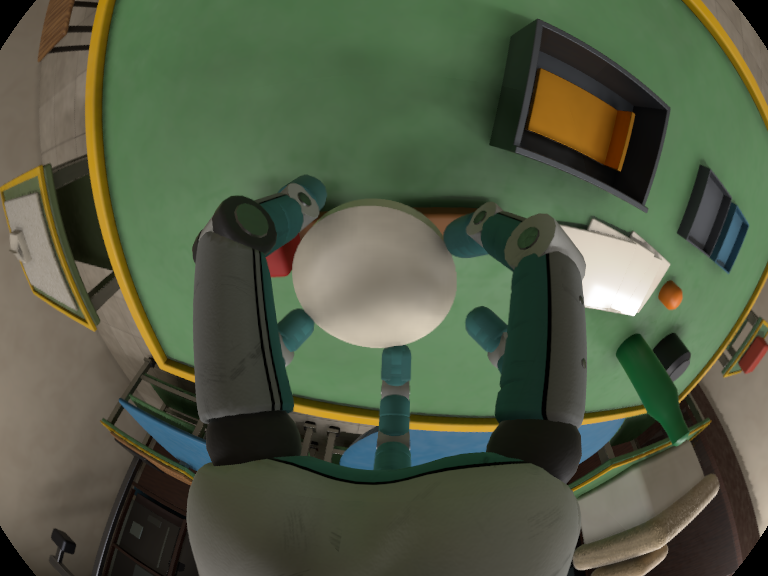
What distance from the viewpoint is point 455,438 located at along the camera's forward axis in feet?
1.857

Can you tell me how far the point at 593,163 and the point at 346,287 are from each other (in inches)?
9.33

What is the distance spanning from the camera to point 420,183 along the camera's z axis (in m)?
0.209

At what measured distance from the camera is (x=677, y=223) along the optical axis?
0.619 feet

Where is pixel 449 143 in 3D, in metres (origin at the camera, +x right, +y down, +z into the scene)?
(0.051, -0.113, 0.188)

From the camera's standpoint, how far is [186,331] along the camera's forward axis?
333mm

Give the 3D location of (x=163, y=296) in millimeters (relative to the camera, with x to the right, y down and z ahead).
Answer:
(-313, 12, 298)

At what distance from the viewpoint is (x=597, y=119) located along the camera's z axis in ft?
0.483

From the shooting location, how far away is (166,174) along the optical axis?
204 millimetres

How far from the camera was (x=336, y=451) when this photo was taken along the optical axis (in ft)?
6.330

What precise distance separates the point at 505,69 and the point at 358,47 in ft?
0.371

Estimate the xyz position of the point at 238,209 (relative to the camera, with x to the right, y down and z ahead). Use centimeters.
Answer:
(-3.5, -1.9, 5.7)

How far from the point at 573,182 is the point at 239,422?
0.905 feet

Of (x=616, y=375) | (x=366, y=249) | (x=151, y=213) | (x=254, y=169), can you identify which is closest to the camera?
(x=366, y=249)

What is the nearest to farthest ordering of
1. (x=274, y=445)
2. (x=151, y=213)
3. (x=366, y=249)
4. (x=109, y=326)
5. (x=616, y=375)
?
(x=274, y=445), (x=366, y=249), (x=151, y=213), (x=616, y=375), (x=109, y=326)

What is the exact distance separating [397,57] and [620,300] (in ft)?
1.123

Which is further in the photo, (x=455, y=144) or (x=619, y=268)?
(x=619, y=268)

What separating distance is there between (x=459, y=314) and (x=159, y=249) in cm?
36.8

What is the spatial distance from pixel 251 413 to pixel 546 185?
25.4 cm

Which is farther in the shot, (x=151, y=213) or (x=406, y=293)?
(x=151, y=213)

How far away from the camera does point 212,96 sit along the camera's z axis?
16.5 centimetres

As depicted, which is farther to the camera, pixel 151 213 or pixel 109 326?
pixel 109 326

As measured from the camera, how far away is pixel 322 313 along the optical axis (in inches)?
5.59
